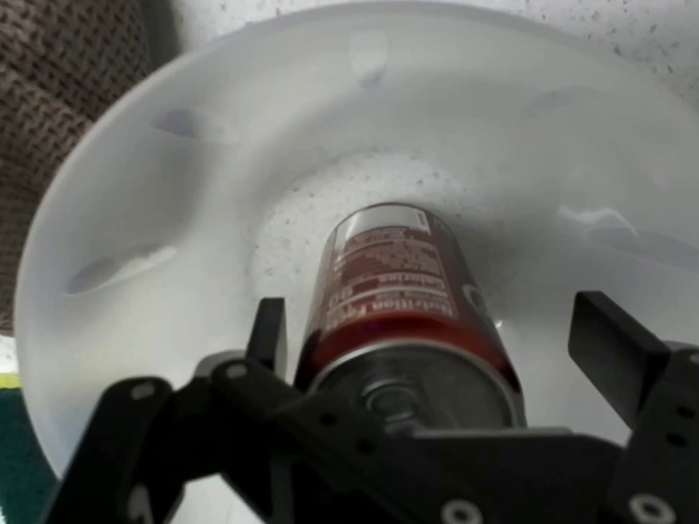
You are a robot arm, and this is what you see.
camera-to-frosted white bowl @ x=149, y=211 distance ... 17 centimeters
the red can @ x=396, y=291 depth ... 14 centimeters
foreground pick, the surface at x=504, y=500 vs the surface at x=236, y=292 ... the surface at x=504, y=500
